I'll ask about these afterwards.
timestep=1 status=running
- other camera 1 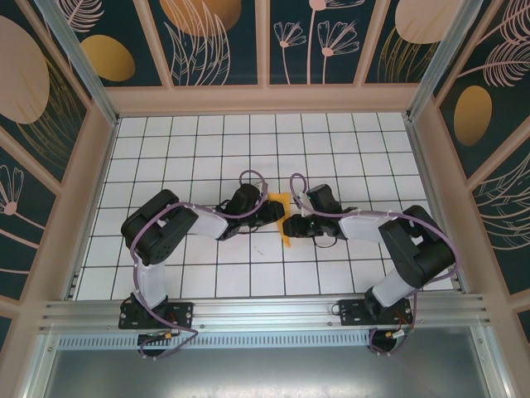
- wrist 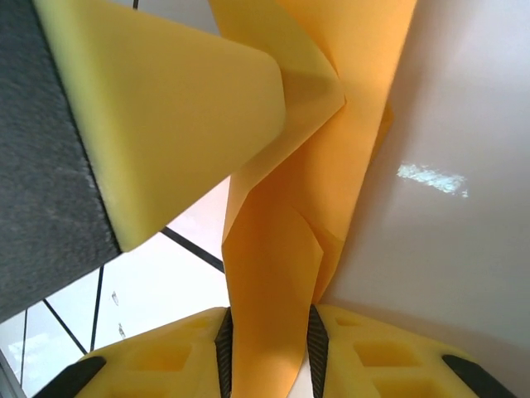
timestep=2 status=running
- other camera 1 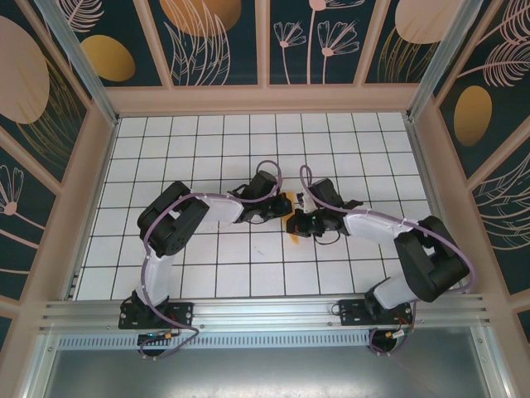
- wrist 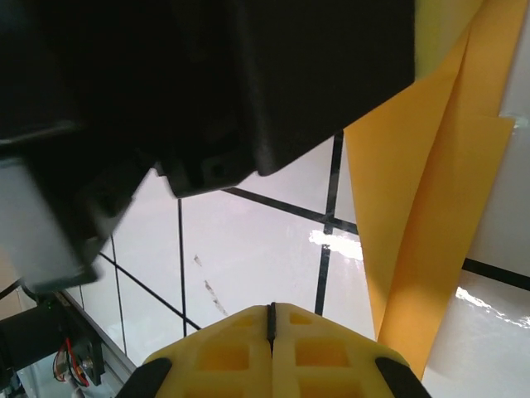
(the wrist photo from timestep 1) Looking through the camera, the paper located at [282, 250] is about 92 millimetres away.
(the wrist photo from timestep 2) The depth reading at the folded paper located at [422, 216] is 104 millimetres.
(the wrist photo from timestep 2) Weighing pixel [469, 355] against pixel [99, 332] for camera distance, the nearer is pixel [469, 355].
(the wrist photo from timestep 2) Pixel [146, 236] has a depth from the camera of 232 millimetres.
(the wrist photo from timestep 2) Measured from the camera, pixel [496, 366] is 99 millimetres away.
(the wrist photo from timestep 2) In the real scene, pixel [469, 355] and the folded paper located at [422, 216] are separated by 47 millimetres, point to point.
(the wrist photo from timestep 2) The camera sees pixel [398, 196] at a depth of 108 millimetres.
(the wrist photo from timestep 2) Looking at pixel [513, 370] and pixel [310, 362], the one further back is pixel [513, 370].
